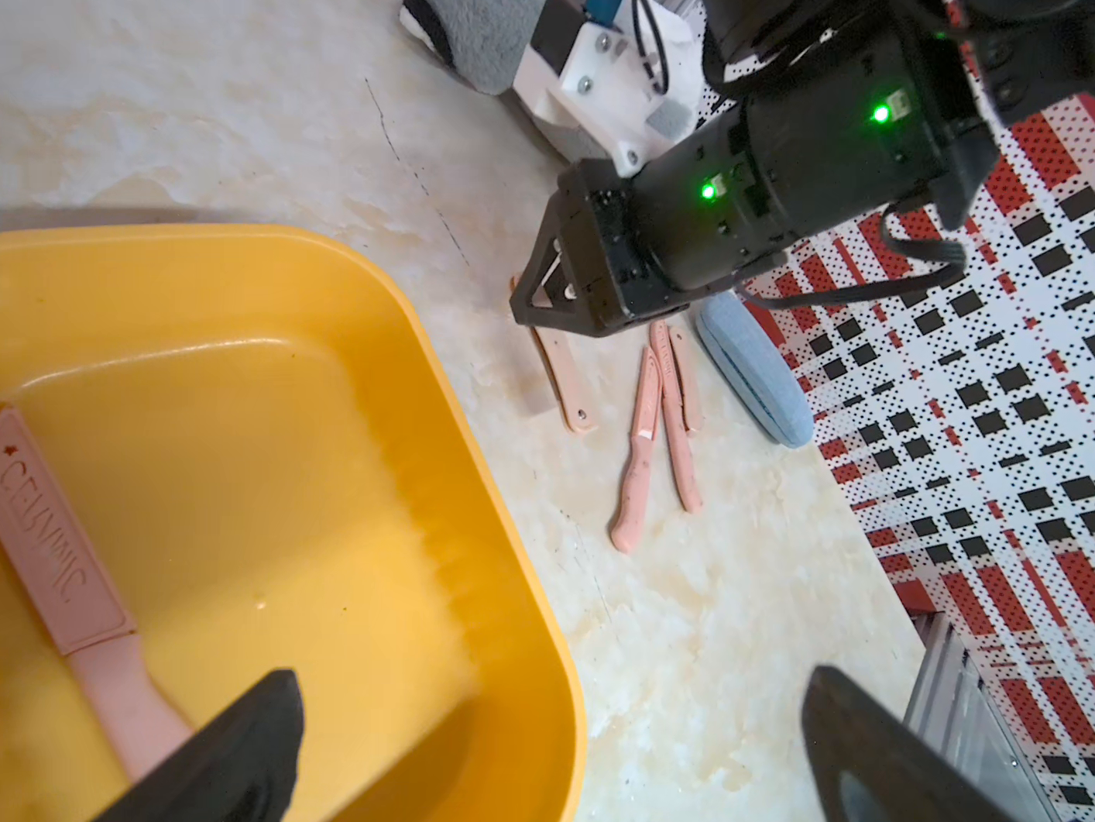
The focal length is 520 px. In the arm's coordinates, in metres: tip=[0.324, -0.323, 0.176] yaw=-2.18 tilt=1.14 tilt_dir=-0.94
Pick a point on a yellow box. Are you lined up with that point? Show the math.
Yellow box: pixel (137, 246)
Spot straight below the gripper: (312, 727)
Offset right in the picture: about -0.105 m
Offset up in the picture: about 0.131 m
Picture right, in the arm's axes = (cos(yaw), sin(yaw)) = (cos(-2.18), sin(-2.18)) = (-0.572, -0.820)
Picture up, in the arm's axes = (-sin(yaw), cos(yaw)) = (0.820, -0.572)
Move = offset right * picture right + offset up * picture up = -0.105 * (-0.572, -0.820) + 0.131 * (0.820, -0.572) = (0.167, 0.011) m
Target = tip + move = (0.324, -0.323) + (0.167, 0.011) = (0.491, -0.312) m
Distance to move = sqrt(0.167^2 + 0.011^2) = 0.167 m
Lined up (within 0.02 m)? 0.167 >= 0.02, so no
